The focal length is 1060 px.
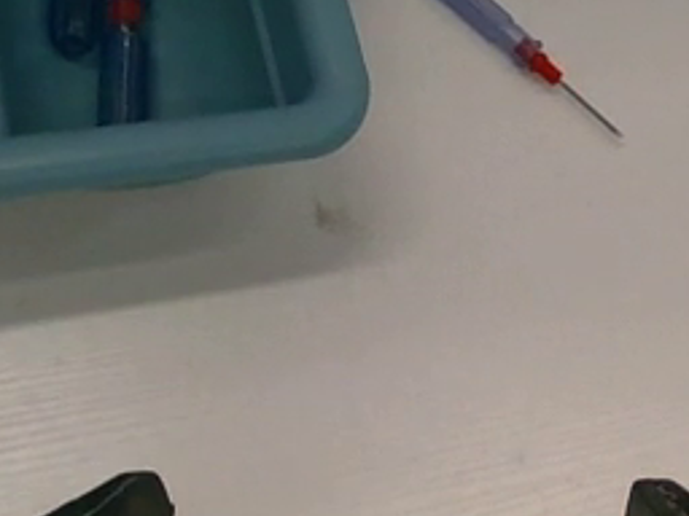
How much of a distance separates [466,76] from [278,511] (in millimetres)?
226

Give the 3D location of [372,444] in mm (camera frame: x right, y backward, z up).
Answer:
(12, -439, -79)

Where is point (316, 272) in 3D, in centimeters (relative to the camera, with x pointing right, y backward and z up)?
(-1.2, -46.1, -0.7)

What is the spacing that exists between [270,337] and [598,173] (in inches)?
7.11

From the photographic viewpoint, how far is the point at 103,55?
462 mm

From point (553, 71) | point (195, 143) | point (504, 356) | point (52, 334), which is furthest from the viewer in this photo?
point (553, 71)

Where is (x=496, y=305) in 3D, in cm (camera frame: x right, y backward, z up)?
(6.9, -47.2, -2.1)

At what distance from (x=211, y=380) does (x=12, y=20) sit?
16.8 centimetres

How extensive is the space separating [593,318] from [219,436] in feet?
0.586

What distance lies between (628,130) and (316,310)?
185 millimetres

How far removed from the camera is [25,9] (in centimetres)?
46.0

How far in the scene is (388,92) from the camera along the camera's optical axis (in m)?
0.499

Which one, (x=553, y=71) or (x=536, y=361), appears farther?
(x=553, y=71)

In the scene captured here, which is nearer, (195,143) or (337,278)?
(195,143)

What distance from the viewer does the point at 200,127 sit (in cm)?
37.4

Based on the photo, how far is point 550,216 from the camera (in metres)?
0.493

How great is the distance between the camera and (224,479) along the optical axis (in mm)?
422

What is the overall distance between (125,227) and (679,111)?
278mm

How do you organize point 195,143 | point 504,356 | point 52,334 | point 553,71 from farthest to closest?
point 553,71, point 504,356, point 52,334, point 195,143

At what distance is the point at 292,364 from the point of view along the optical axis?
445 millimetres

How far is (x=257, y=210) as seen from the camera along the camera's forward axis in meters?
0.466

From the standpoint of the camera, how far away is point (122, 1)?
1.523 feet

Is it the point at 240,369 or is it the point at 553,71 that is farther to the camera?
the point at 553,71
